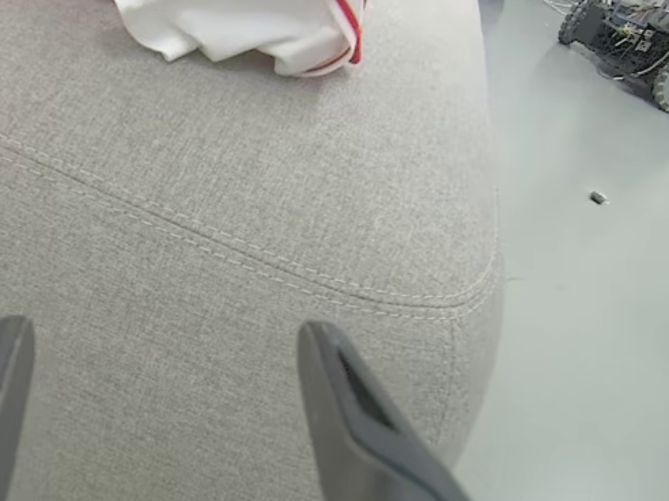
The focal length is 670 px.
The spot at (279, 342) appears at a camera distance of 267 mm.
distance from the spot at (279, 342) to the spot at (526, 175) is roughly 1183 mm
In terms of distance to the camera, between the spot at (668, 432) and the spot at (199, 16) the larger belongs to the spot at (668, 432).
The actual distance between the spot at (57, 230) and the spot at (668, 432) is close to 834 mm.
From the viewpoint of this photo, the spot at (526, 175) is 1381 mm away.
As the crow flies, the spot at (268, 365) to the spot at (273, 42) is 155 mm.
